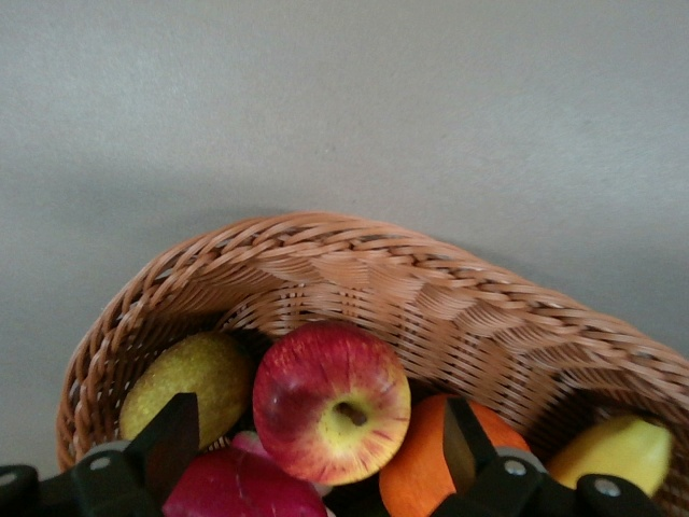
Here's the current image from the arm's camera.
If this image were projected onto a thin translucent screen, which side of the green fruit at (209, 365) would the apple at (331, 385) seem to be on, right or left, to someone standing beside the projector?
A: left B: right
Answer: B
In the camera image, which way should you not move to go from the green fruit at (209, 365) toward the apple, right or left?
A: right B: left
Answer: B
